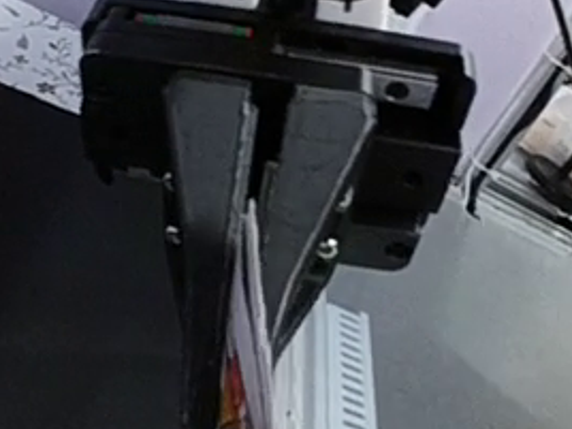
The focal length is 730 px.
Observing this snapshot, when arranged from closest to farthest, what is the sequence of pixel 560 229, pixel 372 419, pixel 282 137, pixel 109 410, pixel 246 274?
pixel 246 274 < pixel 282 137 < pixel 109 410 < pixel 372 419 < pixel 560 229

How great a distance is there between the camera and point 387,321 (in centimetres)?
59.8

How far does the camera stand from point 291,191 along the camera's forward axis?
0.153 m

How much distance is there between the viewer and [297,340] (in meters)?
0.524

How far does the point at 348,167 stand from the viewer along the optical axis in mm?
157

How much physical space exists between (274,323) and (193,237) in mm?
24

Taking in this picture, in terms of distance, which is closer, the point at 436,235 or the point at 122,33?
the point at 122,33

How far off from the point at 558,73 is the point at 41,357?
2.135ft

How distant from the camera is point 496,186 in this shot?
3.145 feet

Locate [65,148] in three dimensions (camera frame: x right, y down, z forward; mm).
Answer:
(-177, -51, 562)

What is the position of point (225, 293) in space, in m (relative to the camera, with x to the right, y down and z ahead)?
(-0.012, 0.016, 0.143)

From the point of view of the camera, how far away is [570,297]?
31.95 inches

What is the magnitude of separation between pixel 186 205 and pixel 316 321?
0.412 m

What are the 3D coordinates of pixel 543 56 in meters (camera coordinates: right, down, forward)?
(0.303, -0.180, 0.802)

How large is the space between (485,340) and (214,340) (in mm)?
550

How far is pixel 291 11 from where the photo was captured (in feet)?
0.598

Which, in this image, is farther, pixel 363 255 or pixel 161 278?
pixel 161 278

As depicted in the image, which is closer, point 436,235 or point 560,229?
point 436,235

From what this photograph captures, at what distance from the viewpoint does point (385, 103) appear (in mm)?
181

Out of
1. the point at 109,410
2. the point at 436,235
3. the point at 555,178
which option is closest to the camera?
the point at 109,410

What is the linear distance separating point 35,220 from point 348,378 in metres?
0.248

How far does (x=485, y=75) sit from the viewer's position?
82.0cm

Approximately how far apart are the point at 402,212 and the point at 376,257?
0.016 m
